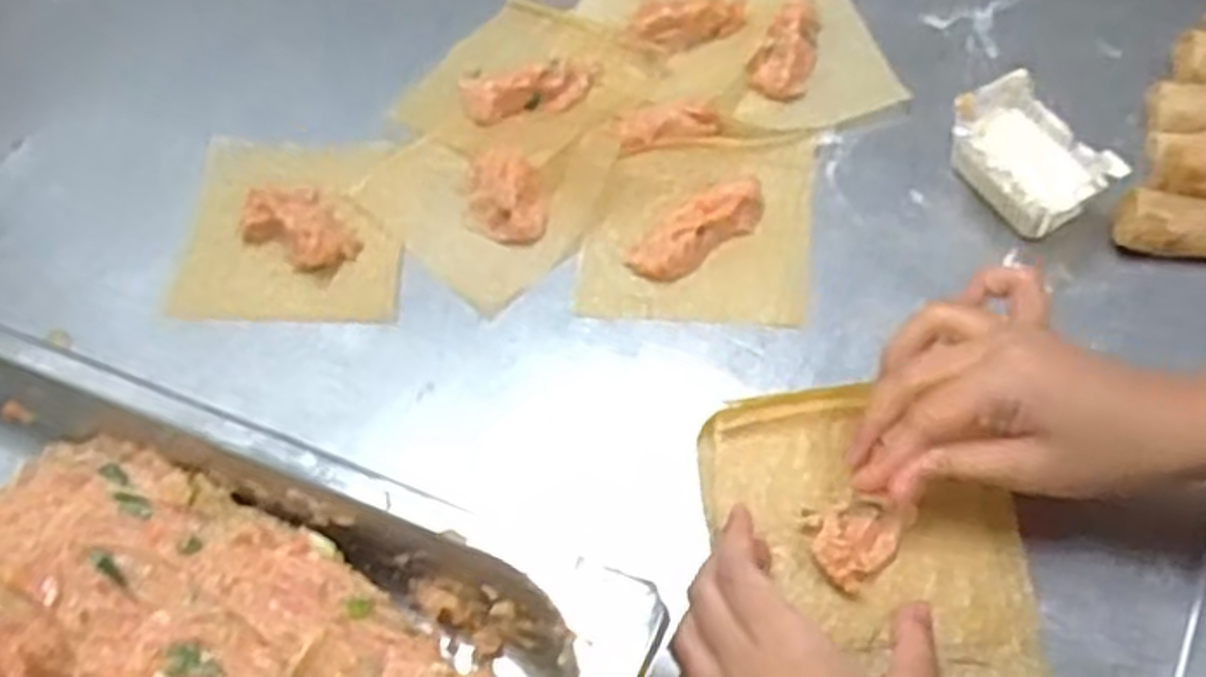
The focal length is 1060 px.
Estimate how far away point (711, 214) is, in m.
0.529
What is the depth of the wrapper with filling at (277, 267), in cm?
54.8
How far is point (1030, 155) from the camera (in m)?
0.505
